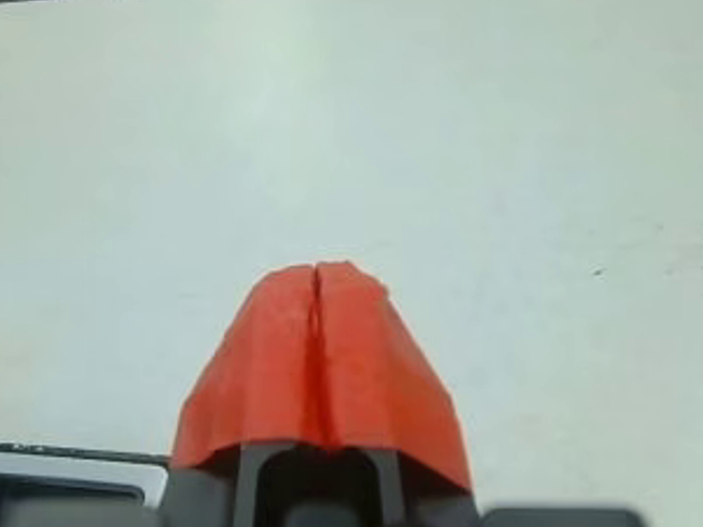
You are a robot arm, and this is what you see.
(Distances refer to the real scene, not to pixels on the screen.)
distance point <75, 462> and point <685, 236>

About 9.6 inches

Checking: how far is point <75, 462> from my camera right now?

About 8.1 inches

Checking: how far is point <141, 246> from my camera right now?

About 13.3 inches

